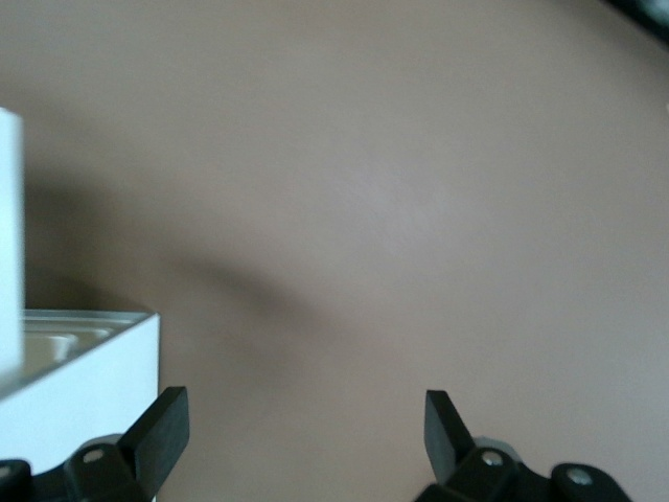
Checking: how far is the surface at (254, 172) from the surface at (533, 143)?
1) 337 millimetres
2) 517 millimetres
1) 337 millimetres
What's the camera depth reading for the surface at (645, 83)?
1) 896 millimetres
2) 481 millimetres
2) 481 millimetres
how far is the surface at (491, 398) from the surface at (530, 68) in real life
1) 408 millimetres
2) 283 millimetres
1) 408 millimetres
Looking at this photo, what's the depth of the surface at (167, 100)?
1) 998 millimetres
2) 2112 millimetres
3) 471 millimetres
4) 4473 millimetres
3) 471 millimetres
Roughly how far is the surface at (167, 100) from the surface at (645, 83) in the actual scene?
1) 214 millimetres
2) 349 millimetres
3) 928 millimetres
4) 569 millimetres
4) 569 millimetres
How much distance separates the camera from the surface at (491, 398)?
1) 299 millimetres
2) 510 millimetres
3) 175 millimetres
2) 510 millimetres
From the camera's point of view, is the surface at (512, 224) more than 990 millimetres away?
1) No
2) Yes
1) No
